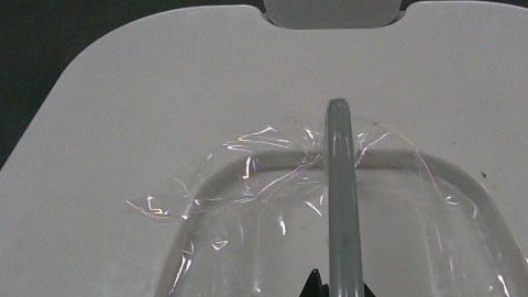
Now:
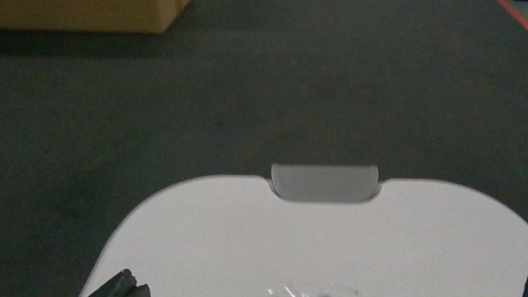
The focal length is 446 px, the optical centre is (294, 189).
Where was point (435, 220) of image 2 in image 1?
[476, 43]
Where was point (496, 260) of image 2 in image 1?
out of view
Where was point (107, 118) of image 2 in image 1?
[84, 3]
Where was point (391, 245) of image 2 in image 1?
[420, 71]
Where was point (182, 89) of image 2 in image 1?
out of view
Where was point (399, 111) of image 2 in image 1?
out of view
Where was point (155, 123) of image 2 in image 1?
[139, 7]
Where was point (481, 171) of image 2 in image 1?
hidden
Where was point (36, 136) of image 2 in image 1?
[6, 25]
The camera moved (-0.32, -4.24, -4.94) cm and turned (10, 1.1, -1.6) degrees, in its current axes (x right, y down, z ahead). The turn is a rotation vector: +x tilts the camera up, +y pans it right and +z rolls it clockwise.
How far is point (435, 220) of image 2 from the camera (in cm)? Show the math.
Match in image 1: (476, 43)
Lens distortion: small
Without the rotation = (476, 43) rotated by (-10, -1.1, 1.6) degrees = (462, 131)
Disparity in y = 131 − 220 = -89 px
Pixels from centre = 131 − 189 = -58 px
Depth = (focal length × move down − pixels from centre × move ahead) ÷ disparity = (446 × (-4.24) − (-58) × (-4.94)) ÷ (-89) = (-1891.04 − 286.52) ÷ (-89) = -2177.56 ÷ (-89) = 24.5 cm
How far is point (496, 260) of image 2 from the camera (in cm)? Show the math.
Match in image 1: out of view, so can't triangulate
Estimated depth ≈ 22.0 cm
